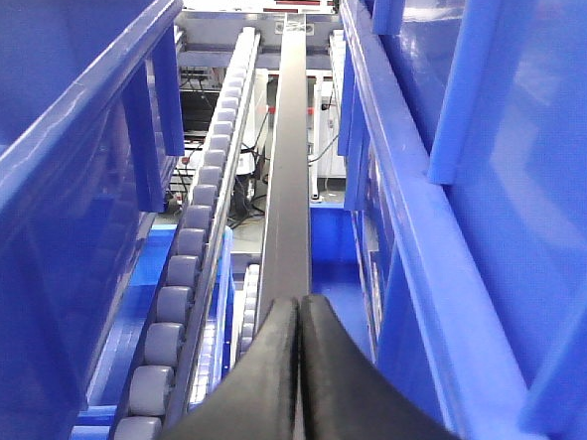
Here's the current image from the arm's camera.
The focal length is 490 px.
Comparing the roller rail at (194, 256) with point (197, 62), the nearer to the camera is the roller rail at (194, 256).
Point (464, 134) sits 17.9 centimeters from the camera.
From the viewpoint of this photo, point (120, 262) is 39.4 centimeters away.
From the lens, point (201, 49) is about 90.9 centimeters away.
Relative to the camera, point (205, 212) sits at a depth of 42.8 centimeters.
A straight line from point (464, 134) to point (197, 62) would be 80.8 centimeters long.
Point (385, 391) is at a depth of 7.8 centimeters.
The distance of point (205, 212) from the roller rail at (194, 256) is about 4.9 centimeters.
